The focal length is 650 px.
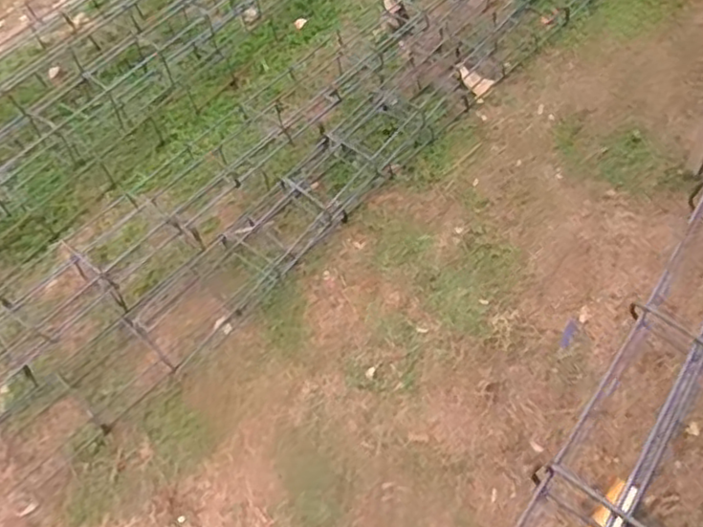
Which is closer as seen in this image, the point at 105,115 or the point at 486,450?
the point at 486,450

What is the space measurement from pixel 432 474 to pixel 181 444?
0.584m

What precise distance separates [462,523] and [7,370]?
3.756 ft

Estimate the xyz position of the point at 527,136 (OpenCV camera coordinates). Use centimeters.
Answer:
(54.5, -39.3, 194.1)

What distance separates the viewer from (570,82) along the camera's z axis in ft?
6.656

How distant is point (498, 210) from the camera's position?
71.66 inches

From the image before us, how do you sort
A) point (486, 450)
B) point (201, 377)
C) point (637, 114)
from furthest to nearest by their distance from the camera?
point (637, 114) > point (201, 377) > point (486, 450)

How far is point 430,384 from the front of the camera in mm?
1577

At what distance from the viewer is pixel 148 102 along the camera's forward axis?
7.132 feet

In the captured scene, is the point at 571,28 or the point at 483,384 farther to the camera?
the point at 571,28

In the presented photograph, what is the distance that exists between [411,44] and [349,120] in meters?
0.387

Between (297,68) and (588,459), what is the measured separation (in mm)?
1496

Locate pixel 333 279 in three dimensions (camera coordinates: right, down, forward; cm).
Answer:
(-4.2, 3.6, 176.8)

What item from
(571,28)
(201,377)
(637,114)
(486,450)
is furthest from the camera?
(571,28)

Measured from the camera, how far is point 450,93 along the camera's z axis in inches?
78.35

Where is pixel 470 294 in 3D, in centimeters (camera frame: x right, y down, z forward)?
(31.0, 7.5, 169.0)

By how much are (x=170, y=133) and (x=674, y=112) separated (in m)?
1.588

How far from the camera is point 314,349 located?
1.673m

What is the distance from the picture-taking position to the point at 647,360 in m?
1.477

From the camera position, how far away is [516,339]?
5.257 ft

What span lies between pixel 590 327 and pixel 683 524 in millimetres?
454

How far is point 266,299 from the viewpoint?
1.734 metres

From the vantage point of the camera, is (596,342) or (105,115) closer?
(596,342)
